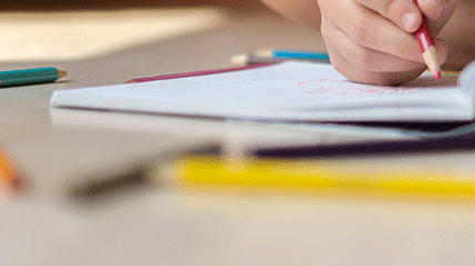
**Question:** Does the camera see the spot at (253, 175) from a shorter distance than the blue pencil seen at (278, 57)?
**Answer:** Yep

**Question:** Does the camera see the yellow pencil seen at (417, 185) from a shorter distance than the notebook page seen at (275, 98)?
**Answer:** Yep

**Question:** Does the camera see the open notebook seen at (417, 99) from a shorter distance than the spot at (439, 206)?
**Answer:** Nope

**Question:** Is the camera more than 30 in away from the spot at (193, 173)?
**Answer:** Nope

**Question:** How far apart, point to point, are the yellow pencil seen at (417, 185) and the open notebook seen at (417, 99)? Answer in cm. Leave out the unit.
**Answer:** 8.6

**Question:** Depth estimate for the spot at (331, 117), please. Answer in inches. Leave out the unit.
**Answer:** 19.7

